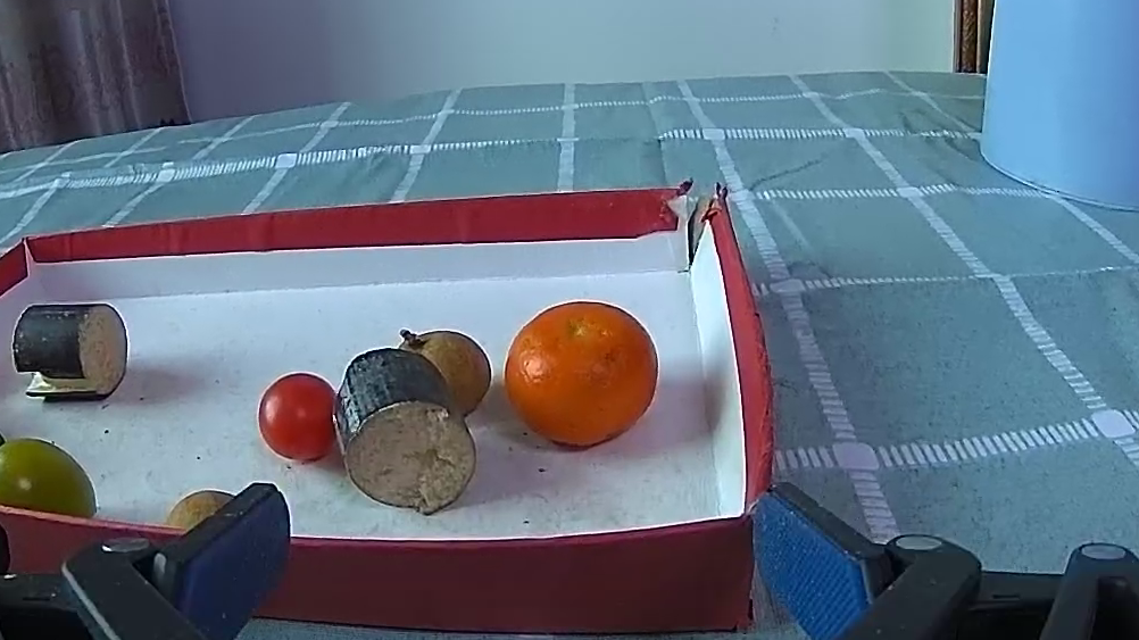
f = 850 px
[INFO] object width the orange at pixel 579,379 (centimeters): 4.4
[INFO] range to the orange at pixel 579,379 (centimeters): 23.4
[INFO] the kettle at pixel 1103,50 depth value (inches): 14.0
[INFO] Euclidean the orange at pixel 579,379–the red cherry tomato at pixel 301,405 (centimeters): 8.2
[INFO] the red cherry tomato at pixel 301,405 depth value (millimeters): 245
